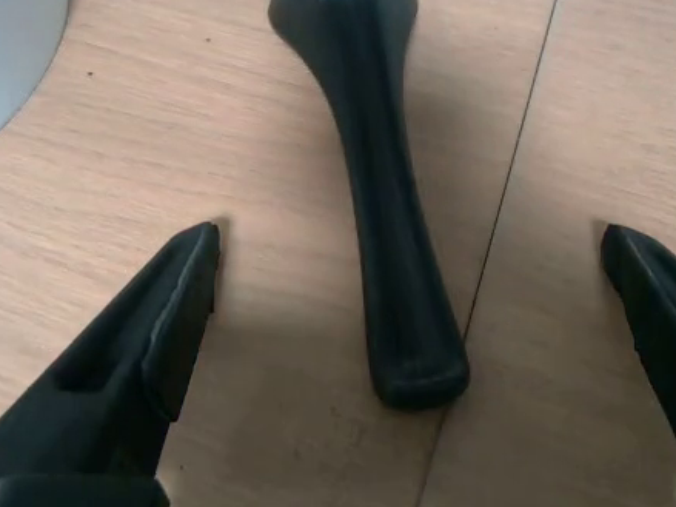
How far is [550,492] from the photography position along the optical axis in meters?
0.111

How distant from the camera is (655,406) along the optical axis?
11.6 cm

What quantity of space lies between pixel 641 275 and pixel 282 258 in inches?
3.45

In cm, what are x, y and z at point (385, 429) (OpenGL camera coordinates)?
(1.1, -4.2, -11.9)

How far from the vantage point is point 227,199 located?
0.480 ft

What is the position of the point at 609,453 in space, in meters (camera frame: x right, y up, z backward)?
(0.064, -0.047, -0.113)

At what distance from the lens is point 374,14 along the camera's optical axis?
140 millimetres

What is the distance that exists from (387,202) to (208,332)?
57mm

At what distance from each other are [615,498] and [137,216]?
14.2cm

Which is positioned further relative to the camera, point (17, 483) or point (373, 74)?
point (373, 74)

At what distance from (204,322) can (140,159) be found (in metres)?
0.064

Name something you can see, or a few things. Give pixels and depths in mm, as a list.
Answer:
- black handle (390, 211): 125 mm

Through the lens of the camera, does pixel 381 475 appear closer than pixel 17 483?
No

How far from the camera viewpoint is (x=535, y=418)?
0.117 m

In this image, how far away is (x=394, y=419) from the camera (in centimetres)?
11.9

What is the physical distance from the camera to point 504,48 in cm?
15.5

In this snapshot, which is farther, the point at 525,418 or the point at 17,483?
the point at 525,418

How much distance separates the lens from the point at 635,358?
0.391ft
